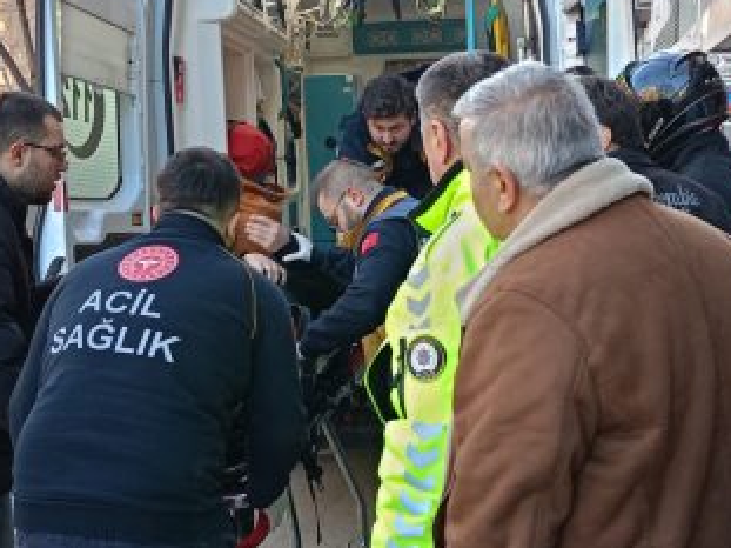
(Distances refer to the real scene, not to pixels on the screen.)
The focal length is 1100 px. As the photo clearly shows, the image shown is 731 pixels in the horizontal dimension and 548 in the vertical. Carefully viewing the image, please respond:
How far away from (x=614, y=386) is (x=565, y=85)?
52cm

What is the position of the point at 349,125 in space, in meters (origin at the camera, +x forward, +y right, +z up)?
(4.41, -0.07, 0.59)

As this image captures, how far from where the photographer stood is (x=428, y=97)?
269 cm

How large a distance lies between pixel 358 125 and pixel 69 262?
127 centimetres

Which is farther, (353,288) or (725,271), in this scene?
(353,288)

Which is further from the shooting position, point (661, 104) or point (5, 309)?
point (661, 104)

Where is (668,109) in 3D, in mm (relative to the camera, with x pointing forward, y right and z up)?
(3655, 1010, 548)

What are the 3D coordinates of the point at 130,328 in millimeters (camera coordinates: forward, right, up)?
(2358, -504, -116)

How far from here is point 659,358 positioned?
1536mm

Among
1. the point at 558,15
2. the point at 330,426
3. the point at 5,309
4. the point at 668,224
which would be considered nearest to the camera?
the point at 668,224

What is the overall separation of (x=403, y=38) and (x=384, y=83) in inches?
179

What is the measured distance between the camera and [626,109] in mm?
2994

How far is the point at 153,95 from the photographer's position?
4954 mm

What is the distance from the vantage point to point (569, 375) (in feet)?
4.88

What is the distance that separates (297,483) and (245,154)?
150 centimetres

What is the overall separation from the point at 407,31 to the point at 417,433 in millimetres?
6599

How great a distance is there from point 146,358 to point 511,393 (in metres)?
1.07

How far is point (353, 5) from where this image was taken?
8.21m

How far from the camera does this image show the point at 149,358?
2336 millimetres

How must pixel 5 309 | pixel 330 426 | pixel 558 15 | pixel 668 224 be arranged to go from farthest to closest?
1. pixel 558 15
2. pixel 330 426
3. pixel 5 309
4. pixel 668 224

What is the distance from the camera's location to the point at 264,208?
12.8 feet

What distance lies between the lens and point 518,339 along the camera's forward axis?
152 cm

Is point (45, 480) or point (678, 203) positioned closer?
point (45, 480)
